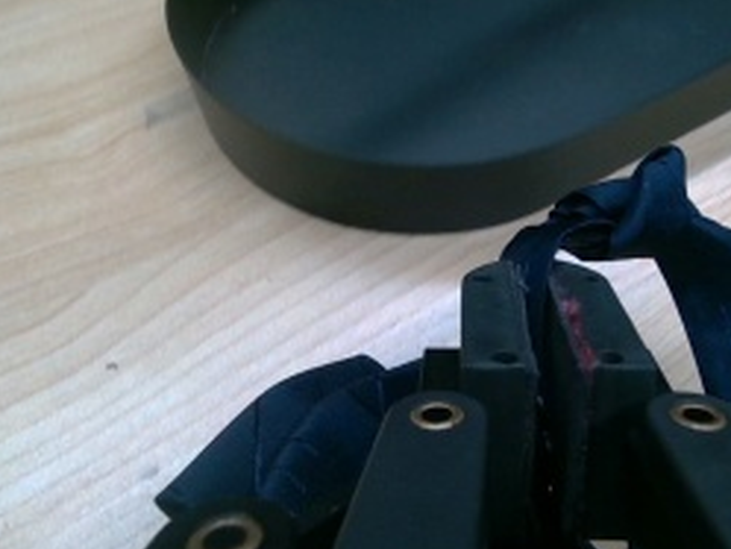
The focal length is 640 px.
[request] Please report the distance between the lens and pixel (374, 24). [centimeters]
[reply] 23.1 centimetres
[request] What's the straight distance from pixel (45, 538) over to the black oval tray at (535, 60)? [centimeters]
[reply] 19.5 centimetres
